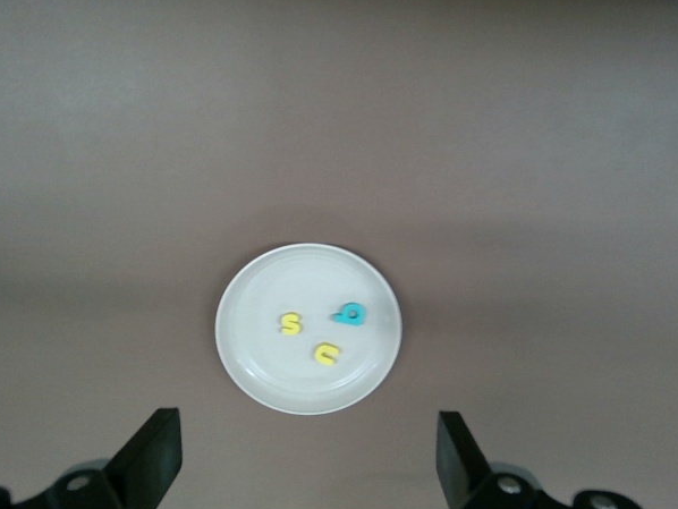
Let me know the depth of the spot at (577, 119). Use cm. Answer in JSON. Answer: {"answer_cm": 45.4}
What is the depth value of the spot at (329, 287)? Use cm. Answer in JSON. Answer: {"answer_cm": 47.9}
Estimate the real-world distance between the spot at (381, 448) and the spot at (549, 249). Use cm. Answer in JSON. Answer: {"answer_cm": 30.8}
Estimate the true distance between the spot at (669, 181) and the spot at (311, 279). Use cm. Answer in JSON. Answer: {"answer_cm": 40.4}
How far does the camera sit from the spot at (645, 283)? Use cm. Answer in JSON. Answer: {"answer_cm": 49.7}
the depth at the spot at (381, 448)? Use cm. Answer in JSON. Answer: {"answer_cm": 53.3}
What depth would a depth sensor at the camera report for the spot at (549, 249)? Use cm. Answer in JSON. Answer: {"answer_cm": 48.4}
